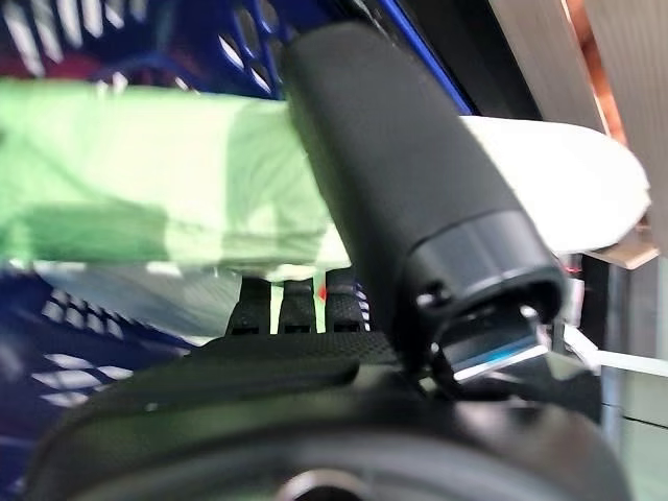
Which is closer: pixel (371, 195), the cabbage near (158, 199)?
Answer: pixel (371, 195)
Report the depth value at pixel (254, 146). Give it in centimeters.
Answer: 12.2 centimeters
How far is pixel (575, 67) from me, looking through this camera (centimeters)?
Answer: 22.2 centimeters
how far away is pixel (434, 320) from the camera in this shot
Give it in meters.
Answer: 0.055 meters
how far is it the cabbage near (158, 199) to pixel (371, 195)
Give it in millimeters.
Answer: 92 millimeters
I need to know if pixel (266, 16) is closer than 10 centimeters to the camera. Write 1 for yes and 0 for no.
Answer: 0
